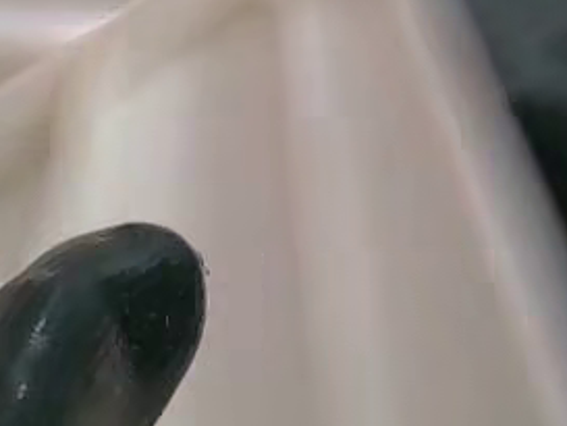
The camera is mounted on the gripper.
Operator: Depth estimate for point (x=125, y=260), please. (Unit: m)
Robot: ~0.086 m
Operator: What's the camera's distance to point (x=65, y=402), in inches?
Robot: ~2.6 in
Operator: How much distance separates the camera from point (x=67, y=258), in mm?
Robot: ~84 mm
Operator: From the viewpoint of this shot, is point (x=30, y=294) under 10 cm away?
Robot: Yes
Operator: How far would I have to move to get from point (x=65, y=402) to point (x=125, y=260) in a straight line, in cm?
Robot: ~2.2 cm
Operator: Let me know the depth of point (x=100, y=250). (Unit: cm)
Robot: ~8.7 cm
